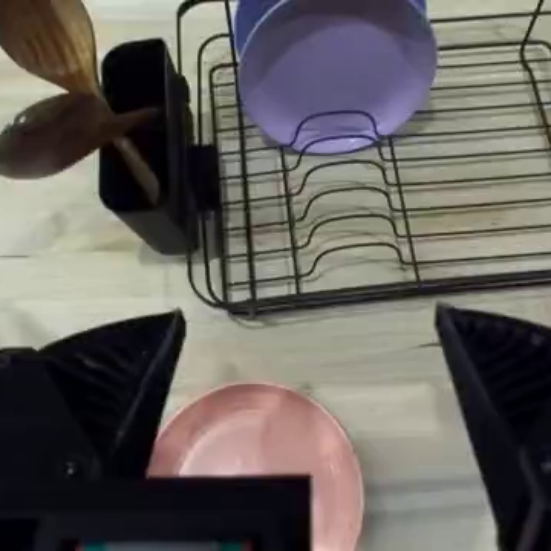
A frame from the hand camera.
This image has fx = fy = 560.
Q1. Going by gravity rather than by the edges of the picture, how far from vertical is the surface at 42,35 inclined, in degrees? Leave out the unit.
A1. 42

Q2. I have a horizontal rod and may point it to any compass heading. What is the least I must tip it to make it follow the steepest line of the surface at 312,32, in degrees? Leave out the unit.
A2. 77

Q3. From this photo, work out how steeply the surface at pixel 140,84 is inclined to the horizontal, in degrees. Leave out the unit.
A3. 84

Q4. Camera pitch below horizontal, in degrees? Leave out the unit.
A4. 71

